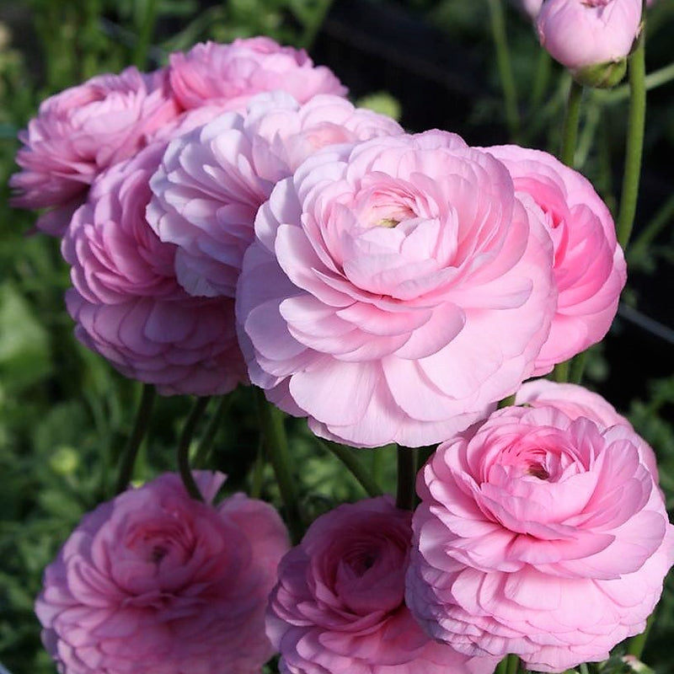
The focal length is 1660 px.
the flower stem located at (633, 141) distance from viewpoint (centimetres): 52.1
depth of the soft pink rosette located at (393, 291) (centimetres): 41.9
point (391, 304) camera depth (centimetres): 41.8
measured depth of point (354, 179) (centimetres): 43.8
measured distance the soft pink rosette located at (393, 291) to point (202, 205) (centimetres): 8.5
